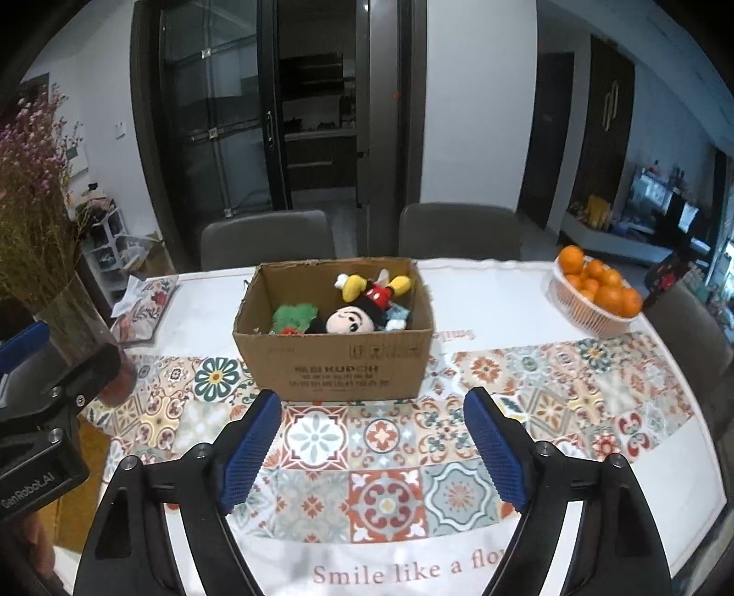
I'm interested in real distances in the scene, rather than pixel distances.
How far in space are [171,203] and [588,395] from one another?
211.0cm

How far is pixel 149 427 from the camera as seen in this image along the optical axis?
34.1cm

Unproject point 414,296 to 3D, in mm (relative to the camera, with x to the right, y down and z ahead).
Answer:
(63, -28, 409)

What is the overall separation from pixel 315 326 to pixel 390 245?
1.57 metres

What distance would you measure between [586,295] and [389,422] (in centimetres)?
50.0

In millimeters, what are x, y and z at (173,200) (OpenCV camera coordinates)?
(-1249, -730, 1351)

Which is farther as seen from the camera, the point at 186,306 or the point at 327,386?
the point at 186,306

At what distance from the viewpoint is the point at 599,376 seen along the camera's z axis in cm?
41.2

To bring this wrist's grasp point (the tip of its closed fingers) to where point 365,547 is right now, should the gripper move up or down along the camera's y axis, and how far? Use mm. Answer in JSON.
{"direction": "down", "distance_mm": 236}

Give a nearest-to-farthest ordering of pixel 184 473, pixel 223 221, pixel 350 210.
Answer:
1. pixel 184 473
2. pixel 223 221
3. pixel 350 210

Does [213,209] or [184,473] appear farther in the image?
[213,209]

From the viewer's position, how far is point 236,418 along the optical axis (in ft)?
1.24

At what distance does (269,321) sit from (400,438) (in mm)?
273

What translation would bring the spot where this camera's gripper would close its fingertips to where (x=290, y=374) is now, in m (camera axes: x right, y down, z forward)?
(-0.106, 0.040, 0.220)

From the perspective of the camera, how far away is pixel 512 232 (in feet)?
2.41

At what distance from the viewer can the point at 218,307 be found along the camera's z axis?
0.56 m

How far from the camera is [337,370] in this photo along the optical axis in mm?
344

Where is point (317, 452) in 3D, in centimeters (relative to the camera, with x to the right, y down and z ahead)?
(-7.3, 18.5, 34.5)

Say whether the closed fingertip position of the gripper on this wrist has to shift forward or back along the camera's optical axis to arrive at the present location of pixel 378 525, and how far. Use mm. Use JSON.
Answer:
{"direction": "forward", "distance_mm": 143}

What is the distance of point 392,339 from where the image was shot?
12.15 inches

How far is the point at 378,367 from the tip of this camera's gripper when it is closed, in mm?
215

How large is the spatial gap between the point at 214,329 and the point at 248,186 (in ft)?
4.03

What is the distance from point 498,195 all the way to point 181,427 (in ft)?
5.49

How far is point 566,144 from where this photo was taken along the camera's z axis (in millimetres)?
1900

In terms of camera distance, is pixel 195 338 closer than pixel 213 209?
Yes

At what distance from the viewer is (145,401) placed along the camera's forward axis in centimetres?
37.7

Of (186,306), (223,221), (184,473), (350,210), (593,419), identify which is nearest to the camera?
(184,473)
